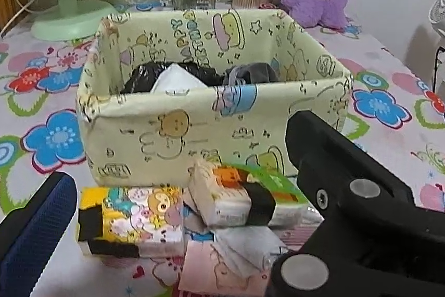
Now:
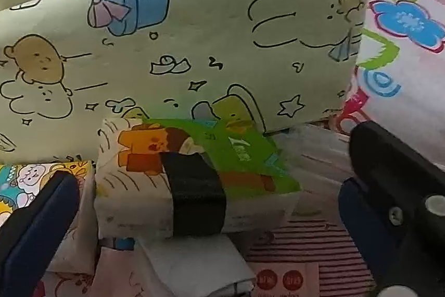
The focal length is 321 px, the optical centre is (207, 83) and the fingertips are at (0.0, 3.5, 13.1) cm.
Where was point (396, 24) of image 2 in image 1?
[369, 108]
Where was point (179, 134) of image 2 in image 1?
[243, 172]
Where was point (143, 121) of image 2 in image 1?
[221, 164]
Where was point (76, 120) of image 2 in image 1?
[179, 160]
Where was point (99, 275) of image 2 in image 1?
[188, 256]
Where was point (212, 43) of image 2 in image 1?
[267, 123]
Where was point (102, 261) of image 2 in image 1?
[189, 248]
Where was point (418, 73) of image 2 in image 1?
[381, 143]
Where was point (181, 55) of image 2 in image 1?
[250, 128]
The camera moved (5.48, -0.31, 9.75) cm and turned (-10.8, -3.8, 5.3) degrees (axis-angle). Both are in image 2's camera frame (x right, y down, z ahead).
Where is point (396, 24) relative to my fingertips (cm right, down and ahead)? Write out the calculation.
In image 1: (369, 108)
Lens distortion: too large to triangulate
Depth ≈ 23.8 cm
Right of the camera ≈ 16.3 cm
Down from the camera ≈ -5.1 cm
Offset = (right, down, depth) - fingertips = (16.3, -5.1, 23.8) - (0.0, 3.5, 13.1) = (16.3, -8.6, 10.7) cm
Would closing now pinch that exact spot? no
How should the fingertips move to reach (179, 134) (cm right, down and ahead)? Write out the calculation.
In image 1: (243, 172)
Lens distortion: small
Without the rotation = (243, 172) rotated by (10.8, 3.8, -5.3) degrees = (268, 105)
Shift in x = 268 - 179 = 89 px
Pixels from centre = 268 - 207 = 61 px
Depth = (focal length * move right - pixels from centre * move ahead) / shift = (321 * 5.48 - 61 * 9.75) / 89 = (1759.08 - 594.75) / 89 = 1164.33 / 89 = 13.1 cm
Right of the camera = (x - centre x) * depth / focal length = (179 - 207) * 13.1 / 321 = -1.1 cm
Down from the camera = (y - centre y) * depth / focal length = (134 - 83) * 13.1 / 321 = 2.1 cm
Offset = (right, down, depth) - fingertips = (-1.1, 2.1, 13.1) - (0.0, 3.5, 13.1) = (-1.1, -1.4, 0.0) cm
Would closing now pinch that exact spot? maybe
